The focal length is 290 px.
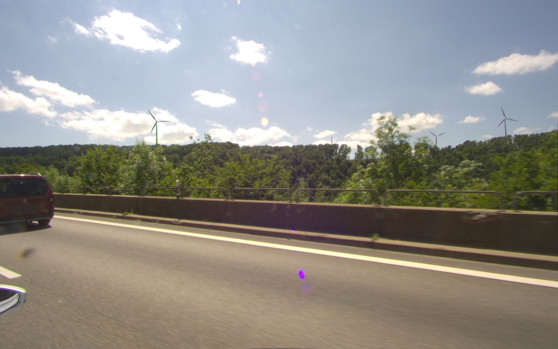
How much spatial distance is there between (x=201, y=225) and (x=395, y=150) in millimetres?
14522

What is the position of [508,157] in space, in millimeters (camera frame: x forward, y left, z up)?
(12950, -10391, 961)

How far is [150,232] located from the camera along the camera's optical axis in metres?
8.71

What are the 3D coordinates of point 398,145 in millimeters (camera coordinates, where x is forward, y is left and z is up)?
(19929, -8302, 2303)

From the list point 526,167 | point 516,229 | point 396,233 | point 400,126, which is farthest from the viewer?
point 400,126

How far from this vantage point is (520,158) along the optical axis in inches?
501

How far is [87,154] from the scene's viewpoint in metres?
26.1

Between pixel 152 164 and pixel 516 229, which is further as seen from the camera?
pixel 152 164

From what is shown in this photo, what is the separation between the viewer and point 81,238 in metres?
7.79

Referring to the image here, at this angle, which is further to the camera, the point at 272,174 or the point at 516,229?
the point at 272,174

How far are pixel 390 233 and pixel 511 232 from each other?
224 centimetres

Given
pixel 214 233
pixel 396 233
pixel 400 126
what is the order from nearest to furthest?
pixel 396 233
pixel 214 233
pixel 400 126

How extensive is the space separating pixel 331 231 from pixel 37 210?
882 cm

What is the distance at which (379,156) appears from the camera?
19.2 metres

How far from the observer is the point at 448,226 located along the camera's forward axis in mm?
6138

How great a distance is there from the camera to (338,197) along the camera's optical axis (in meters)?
17.1

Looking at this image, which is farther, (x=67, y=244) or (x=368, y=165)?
(x=368, y=165)

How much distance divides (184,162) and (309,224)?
21530mm

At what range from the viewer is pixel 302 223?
8.00 metres

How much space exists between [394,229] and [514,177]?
9746 mm

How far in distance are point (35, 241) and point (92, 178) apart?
21.3 metres

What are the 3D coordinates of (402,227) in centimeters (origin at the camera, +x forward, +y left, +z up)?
(660, -285, -106)

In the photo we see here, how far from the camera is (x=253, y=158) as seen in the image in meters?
17.0
